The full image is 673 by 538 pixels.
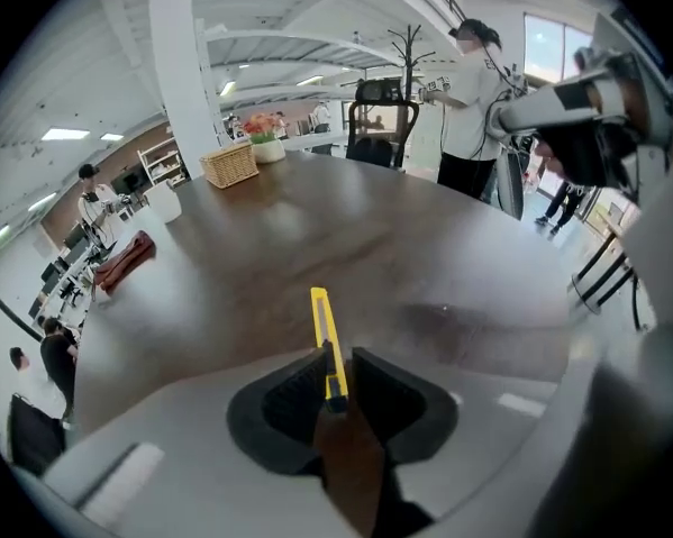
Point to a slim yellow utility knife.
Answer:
(324, 338)

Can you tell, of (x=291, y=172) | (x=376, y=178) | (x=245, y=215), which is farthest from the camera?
(x=291, y=172)

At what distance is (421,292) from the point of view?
14.5 cm

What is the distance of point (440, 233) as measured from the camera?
201mm

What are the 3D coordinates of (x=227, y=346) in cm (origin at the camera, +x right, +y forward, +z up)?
(-8.6, 11.4, -6.1)

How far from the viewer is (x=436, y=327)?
4.79 inches

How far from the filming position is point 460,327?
0.119 m

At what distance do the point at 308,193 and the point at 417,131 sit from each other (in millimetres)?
5197

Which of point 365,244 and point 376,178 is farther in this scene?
point 376,178

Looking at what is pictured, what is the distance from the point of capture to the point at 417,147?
3.723m

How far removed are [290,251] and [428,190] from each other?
29.1cm

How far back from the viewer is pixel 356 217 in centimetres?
22.9

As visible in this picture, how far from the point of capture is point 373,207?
24.8 centimetres

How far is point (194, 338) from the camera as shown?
11.7 cm

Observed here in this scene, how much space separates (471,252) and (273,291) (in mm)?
229

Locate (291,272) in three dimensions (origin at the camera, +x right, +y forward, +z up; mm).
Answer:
(-45, 166, -3)

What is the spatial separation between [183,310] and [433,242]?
0.290 m

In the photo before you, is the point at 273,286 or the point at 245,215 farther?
the point at 245,215
